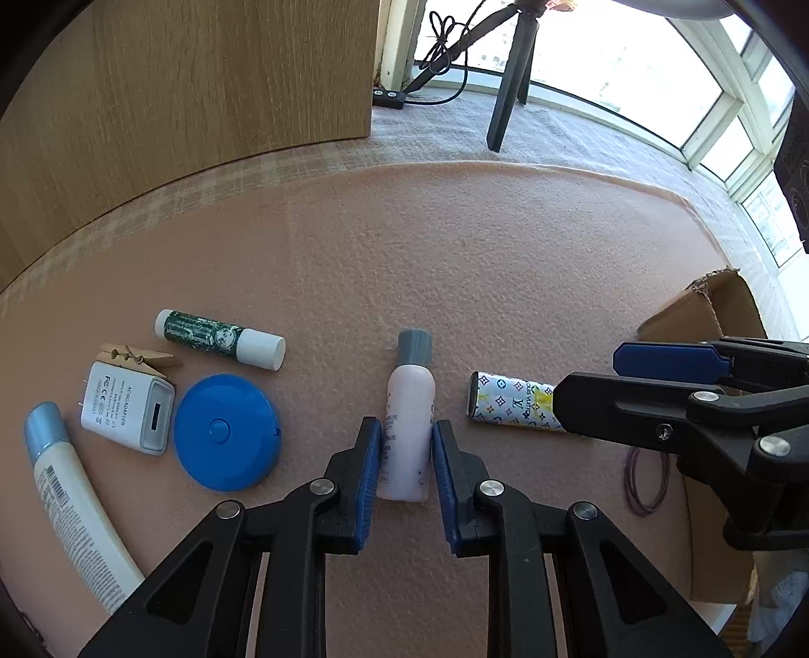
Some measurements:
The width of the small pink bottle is 1.8 centimeters.
